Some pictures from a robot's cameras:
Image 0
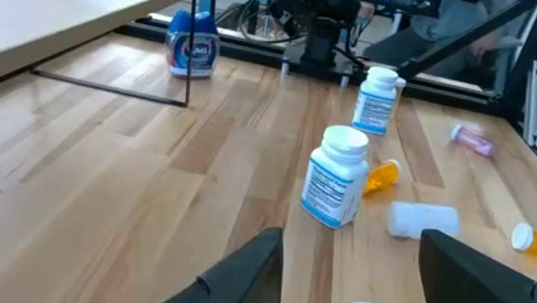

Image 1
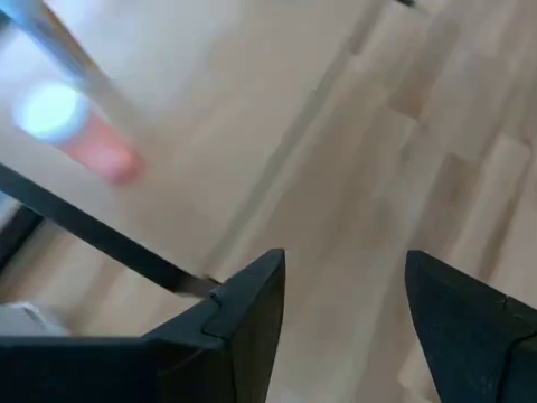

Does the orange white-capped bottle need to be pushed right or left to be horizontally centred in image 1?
right
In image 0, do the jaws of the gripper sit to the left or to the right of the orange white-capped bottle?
left
